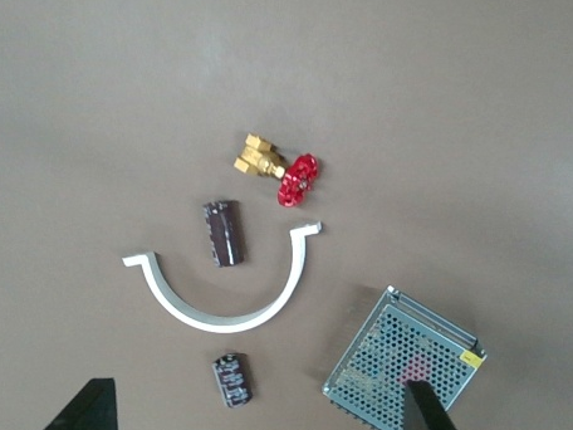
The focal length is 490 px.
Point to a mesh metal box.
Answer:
[407, 363]

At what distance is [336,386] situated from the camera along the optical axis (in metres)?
0.47

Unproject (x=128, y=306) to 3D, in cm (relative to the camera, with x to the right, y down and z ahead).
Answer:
(-16.7, 9.7, 51.5)

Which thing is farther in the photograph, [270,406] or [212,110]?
[270,406]

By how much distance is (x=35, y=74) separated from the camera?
0.49 m

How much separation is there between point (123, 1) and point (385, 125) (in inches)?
10.79

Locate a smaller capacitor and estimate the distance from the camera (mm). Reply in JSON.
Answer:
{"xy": [233, 379], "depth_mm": 483}

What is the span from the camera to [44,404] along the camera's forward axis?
55.0 centimetres

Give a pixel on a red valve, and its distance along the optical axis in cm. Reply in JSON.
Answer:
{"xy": [280, 171], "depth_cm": 44.1}

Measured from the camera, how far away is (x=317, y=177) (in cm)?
46.2

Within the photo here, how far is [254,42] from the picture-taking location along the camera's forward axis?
17.81 inches

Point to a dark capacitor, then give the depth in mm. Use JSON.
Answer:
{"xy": [224, 233], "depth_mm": 460}

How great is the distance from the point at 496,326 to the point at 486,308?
0.02 meters

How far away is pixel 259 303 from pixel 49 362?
254 millimetres

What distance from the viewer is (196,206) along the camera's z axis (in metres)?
0.49

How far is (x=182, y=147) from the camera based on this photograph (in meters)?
0.48

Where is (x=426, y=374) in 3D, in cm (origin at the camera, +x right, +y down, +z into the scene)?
(12.7, 14.4, 43.6)

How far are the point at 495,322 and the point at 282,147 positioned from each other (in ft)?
0.86

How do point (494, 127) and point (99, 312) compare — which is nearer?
point (494, 127)

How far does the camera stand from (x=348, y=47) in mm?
440

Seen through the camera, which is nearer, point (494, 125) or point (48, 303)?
point (494, 125)
